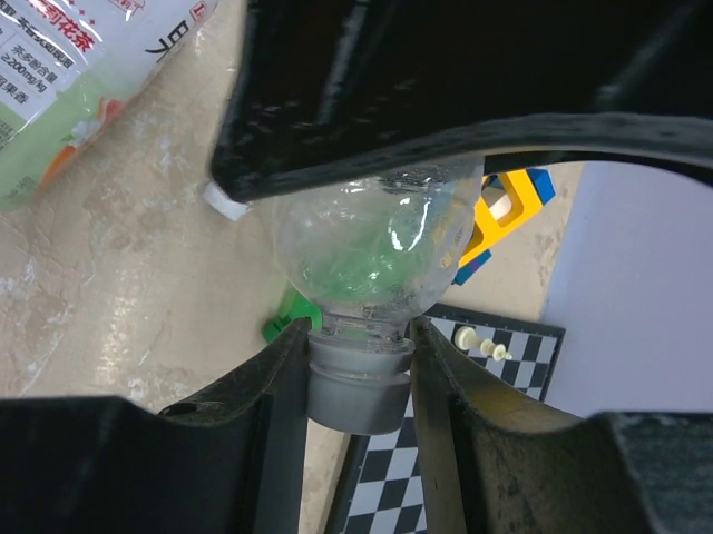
- lens-to-spot at pixel (632, 174) distance: 559 mm.
- extra camera distance the spot at pixel (59, 338) compared to the spot at pixel (242, 495): 218 mm.
- real distance the spot at pixel (216, 116) to the spot at pixel (203, 418): 291 mm.
- measured depth of the spot at pixel (368, 38): 72 mm.
- proximity winner the spot at pixel (246, 175) vs the spot at pixel (203, 418): The spot at pixel (203, 418).
- measured depth of the spot at pixel (216, 116): 310 mm.
